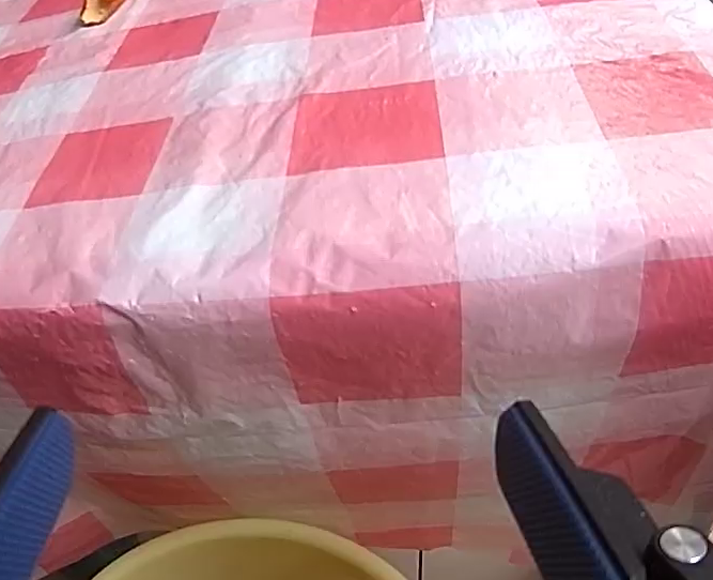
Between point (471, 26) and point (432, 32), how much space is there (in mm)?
19

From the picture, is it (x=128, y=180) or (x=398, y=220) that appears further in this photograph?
(x=128, y=180)

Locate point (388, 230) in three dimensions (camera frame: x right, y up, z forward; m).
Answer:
(0.010, 0.018, 0.199)

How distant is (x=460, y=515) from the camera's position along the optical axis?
31.4 cm

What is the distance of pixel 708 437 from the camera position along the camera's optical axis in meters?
0.246

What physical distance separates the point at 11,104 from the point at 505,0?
0.264 metres

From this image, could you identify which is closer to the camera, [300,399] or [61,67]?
[300,399]

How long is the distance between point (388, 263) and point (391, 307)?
1.3 centimetres

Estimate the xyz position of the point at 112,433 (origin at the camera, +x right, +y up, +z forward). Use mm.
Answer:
(-95, -58, 243)

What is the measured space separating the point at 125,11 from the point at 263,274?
26.7 cm

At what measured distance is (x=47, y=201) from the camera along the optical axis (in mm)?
242

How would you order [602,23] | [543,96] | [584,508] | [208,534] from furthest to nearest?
[208,534] → [602,23] → [543,96] → [584,508]

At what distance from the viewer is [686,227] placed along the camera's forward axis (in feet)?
0.594

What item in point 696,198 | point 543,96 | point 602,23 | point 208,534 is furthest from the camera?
point 208,534

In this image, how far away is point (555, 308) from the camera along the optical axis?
191 millimetres

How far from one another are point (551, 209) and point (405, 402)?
3.20 inches

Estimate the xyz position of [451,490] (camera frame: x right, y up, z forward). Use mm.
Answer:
(44, -90, 286)

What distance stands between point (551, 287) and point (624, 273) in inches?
0.92

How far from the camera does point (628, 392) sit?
0.220 meters

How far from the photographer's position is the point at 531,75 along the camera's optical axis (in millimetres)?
245

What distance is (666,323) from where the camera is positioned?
193mm

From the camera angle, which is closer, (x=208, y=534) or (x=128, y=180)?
(x=128, y=180)

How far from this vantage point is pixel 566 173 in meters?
0.203
